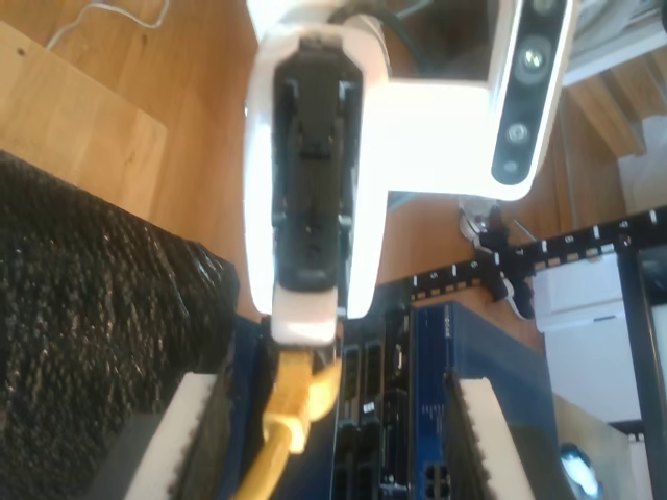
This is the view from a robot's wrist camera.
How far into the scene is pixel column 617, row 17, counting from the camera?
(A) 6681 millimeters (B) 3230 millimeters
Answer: (B)
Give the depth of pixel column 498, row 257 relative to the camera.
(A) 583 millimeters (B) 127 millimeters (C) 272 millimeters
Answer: (A)
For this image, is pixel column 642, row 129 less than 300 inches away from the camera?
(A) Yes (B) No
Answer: (A)
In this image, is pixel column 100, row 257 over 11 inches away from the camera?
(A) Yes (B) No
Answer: (A)
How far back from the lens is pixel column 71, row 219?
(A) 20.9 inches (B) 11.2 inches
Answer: (A)
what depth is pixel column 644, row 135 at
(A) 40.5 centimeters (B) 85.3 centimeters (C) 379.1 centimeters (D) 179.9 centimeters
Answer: (C)
